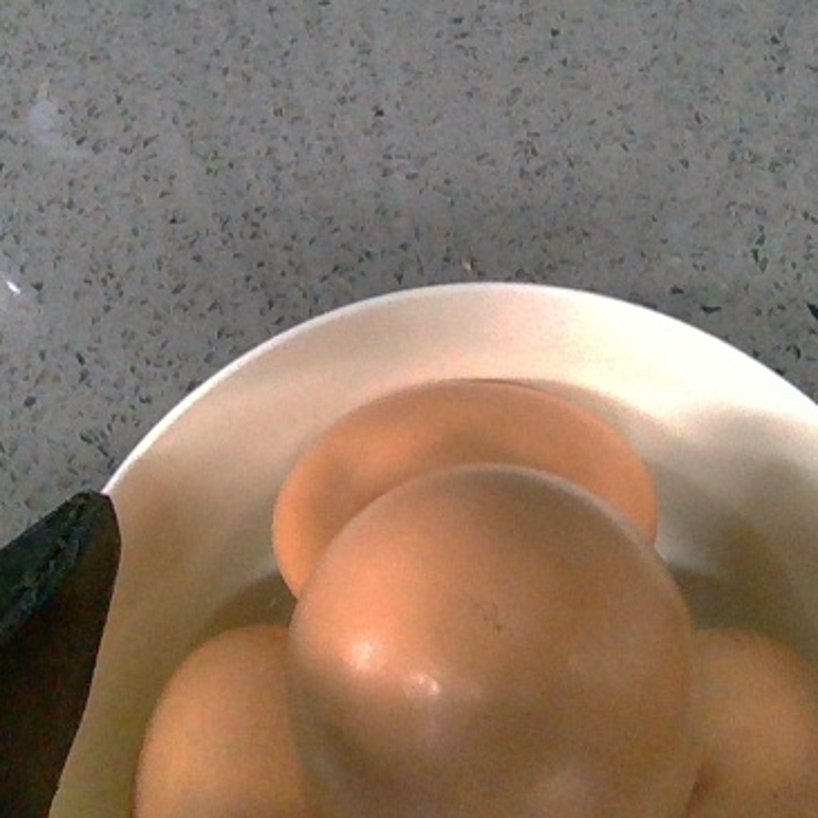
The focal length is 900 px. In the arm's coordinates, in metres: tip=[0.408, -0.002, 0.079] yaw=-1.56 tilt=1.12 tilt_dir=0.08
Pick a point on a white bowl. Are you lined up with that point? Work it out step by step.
White bowl: at (758, 473)
Where the gripper would land if it went straight down: (459, 527)
Offset right in the picture ~ 0.042 m
Offset up in the picture ~ 0.018 m
Picture right, in the arm's axes = (cos(yaw), sin(yaw)) = (cos(-1.56), sin(-1.56)) = (0.011, -1.000)
Picture up, in the arm's axes = (-sin(yaw), cos(yaw)) = (1.000, 0.011)
Move = offset right * picture right + offset up * picture up = 0.042 * (0.011, -1.000) + 0.018 * (1.000, 0.011) = (0.018, -0.042) m
New position = tip + move = (0.408, -0.002) + (0.018, -0.042) = (0.426, -0.044) m
Distance to move = sqrt(0.018**2 + (-0.042)**2) = 0.046 m
Lined up (within 0.02 m)? 0.046 >= 0.02, so no
